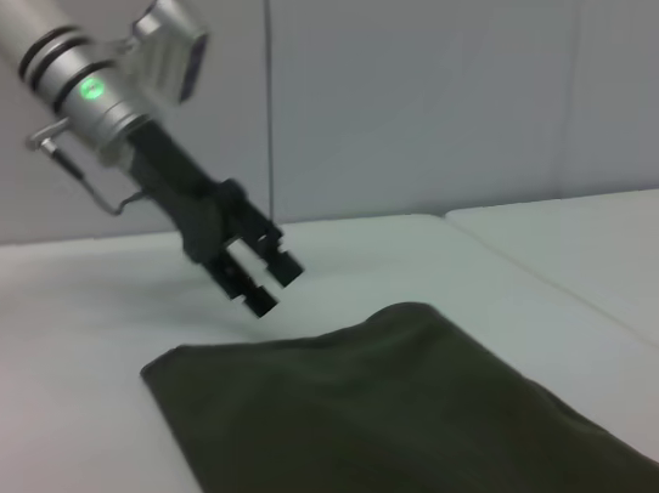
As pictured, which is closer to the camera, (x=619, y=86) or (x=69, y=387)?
(x=69, y=387)

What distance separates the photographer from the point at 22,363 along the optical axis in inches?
21.23

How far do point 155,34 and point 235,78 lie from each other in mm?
266

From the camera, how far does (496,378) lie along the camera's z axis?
0.505 metres

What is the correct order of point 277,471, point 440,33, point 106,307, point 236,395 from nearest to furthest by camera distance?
point 277,471, point 236,395, point 106,307, point 440,33

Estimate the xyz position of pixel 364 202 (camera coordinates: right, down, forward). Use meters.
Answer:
(0.043, -0.055, 0.911)

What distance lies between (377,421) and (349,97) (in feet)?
1.620

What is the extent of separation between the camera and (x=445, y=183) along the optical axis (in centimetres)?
94.6

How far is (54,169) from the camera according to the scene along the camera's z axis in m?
0.760

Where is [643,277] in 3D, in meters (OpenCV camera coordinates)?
(0.309, 0.031, 0.728)

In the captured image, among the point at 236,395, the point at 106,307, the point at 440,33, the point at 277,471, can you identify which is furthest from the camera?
the point at 440,33

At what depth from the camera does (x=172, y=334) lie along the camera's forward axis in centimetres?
59.2

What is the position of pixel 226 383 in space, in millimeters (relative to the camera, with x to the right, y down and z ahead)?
(-70, 93, 501)

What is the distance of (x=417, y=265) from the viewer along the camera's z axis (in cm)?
75.3

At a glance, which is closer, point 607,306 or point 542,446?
point 542,446

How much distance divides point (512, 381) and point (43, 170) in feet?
1.693

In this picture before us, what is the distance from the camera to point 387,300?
0.666m

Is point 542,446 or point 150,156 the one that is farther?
point 150,156

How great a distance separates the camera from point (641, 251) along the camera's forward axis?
0.799 metres

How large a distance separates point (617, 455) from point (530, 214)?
531 mm

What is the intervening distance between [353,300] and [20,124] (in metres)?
0.373

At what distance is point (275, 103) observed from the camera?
0.834 m

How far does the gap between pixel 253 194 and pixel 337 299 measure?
0.787ft
